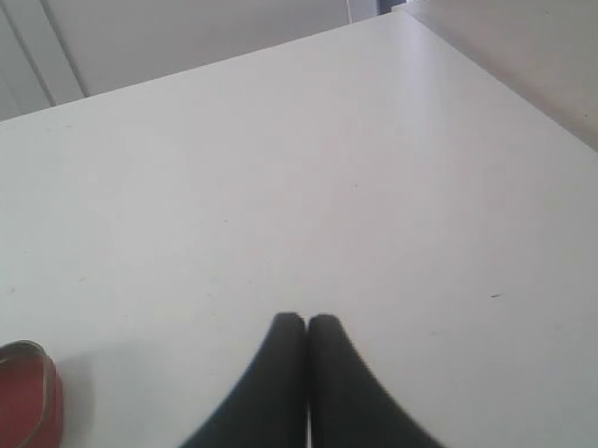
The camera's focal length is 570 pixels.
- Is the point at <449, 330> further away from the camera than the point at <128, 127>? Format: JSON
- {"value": false}
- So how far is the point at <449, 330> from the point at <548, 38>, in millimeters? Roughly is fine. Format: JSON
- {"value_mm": 414}
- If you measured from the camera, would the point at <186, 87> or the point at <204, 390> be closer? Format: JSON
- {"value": "point at <204, 390>"}
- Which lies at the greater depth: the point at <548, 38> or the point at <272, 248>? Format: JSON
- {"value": "point at <548, 38>"}
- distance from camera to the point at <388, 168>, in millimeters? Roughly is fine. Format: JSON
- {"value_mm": 454}
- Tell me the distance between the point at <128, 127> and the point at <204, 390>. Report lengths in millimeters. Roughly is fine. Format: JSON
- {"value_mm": 372}
